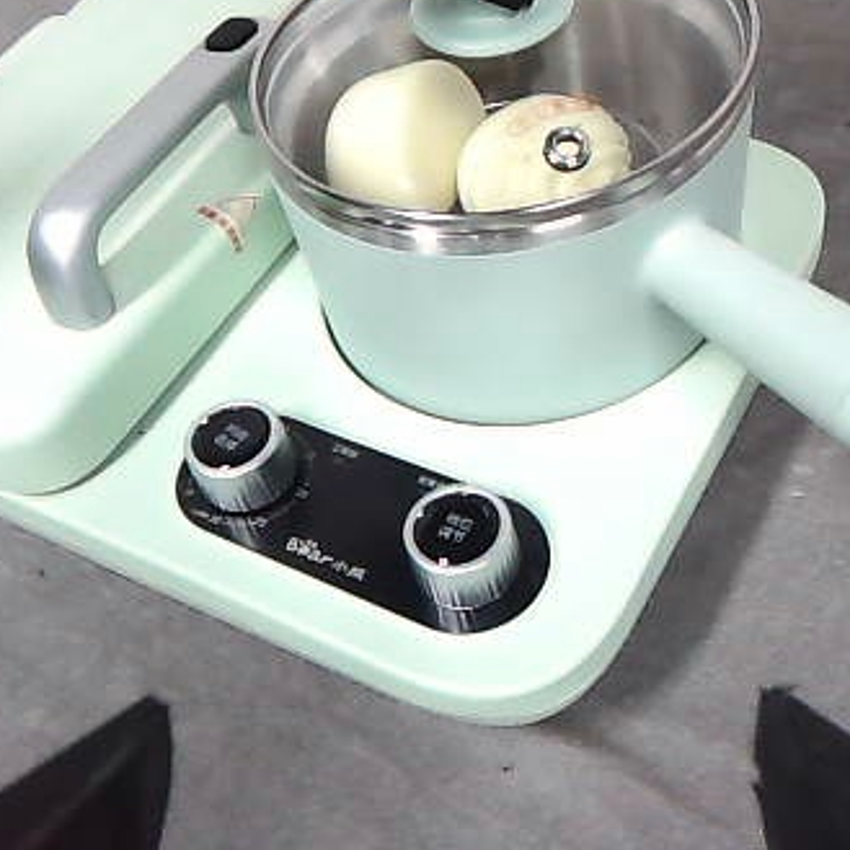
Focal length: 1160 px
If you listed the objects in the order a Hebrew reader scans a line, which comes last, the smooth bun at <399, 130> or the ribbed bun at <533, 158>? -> the smooth bun
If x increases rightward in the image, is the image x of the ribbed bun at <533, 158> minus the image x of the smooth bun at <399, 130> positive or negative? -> positive
